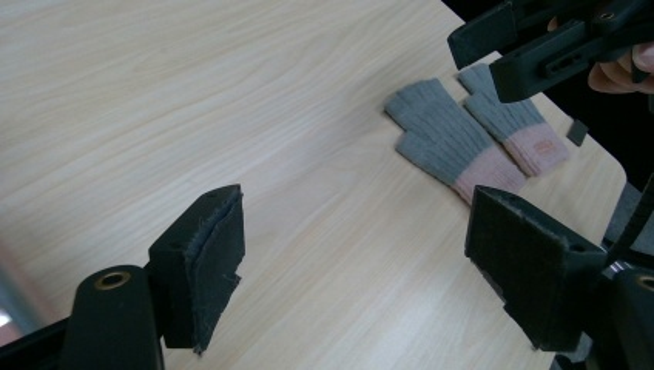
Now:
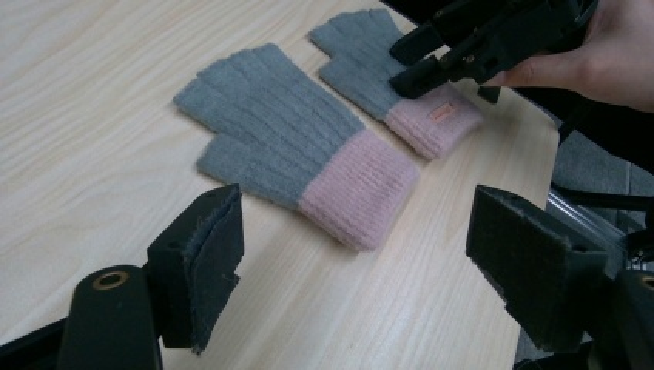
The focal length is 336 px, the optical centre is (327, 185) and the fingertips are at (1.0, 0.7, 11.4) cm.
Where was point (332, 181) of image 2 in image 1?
[475, 173]
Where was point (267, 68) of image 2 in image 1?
[434, 95]
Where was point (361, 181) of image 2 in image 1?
[491, 177]
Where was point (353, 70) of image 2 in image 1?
[486, 104]
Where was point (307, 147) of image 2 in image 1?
[459, 149]
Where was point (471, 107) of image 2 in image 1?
[563, 146]
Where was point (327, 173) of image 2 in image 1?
[472, 168]
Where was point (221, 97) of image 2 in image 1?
[409, 109]
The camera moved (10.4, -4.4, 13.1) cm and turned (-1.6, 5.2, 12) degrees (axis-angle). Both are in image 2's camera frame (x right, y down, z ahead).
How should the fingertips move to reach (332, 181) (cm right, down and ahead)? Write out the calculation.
Match in image 1: (475, 173)
Lens distortion: small
Without the rotation = (475, 173) rotated by (1.6, -5.2, -12) degrees = (434, 138)
Disparity in x = 434 − 332 = 102 px
Pixels from centre = 434 − 327 = 107 px
Depth = (focal length × move right − pixels from centre × move ahead) / disparity = (336 × 10.4 − 107 × 13.1) / 102 = (3494.4 − 1401.7) / 102 = 2092.7 / 102 = 20.5 cm
Right of the camera = (x − centre x) × depth / focal length = (332 − 327) × 20.5 / 336 = 0.3 cm
Down from the camera = (y − centre y) × depth / focal length = (181 − 185) × 20.5 / 336 = -0.2 cm
Offset = (right, down, depth) − fingertips = (0.3, -0.2, 20.5) − (1.0, 0.7, 11.4) = (-0.7, -0.9, 9.1) cm
Between the fingers? no
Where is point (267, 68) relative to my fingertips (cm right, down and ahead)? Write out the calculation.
Match in image 1: (434, 95)
Lens distortion: small
Without the rotation = (434, 95) rotated by (1.6, -5.2, -12) degrees = (381, 70)
Disparity in x = 381 − 267 = 114 px
Pixels from centre = 381 − 327 = 54 px
Depth = (focal length × move right − pixels from centre × move ahead) / disparity = (336 × 10.4 − 54 × 13.1) / 114 = (3494.4 − 707.4) / 114 = 2787 / 114 = 24.4 cm
Right of the camera = (x − centre x) × depth / focal length = (267 − 327) × 24.4 / 336 = -4.4 cm
Down from the camera = (y − centre y) × depth / focal length = (68 − 185) × 24.4 / 336 = -8.5 cm
Offset = (right, down, depth) − fingertips = (-4.4, -8.5, 24.4) − (1.0, 0.7, 11.4) = (-5.4, -9.2, 13.0) cm
Between the fingers? no
